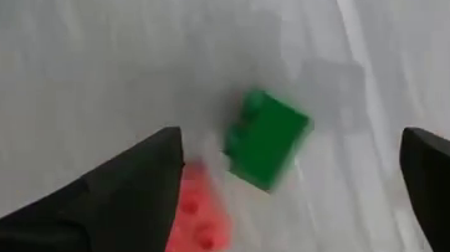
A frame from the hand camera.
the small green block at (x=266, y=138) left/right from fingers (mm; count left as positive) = 6
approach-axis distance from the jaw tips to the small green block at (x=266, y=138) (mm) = 34
